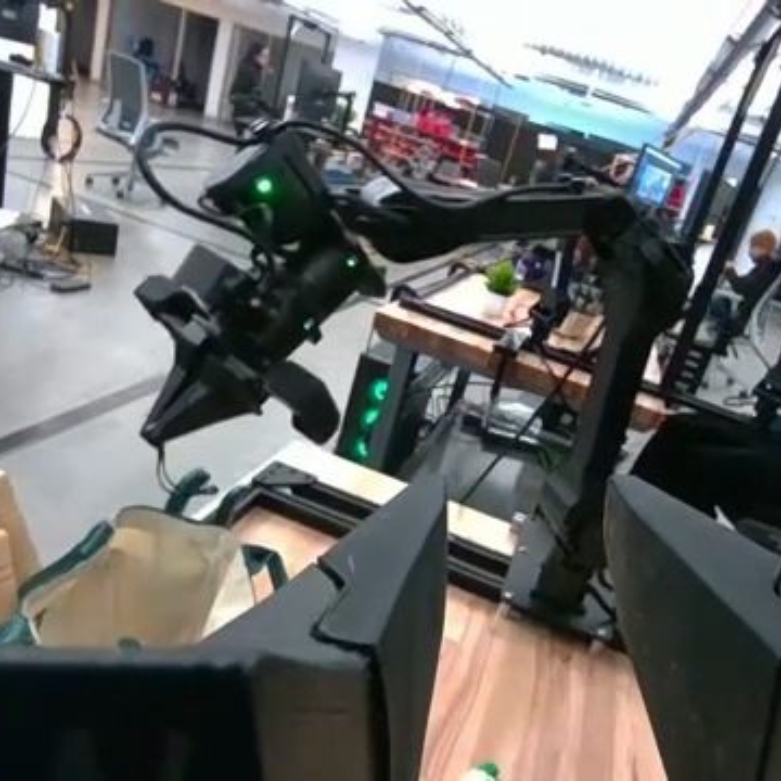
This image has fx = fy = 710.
Prompt: What about the wooden handle near (9, 528), within 83 cm of the jaw tips?
Response: yes

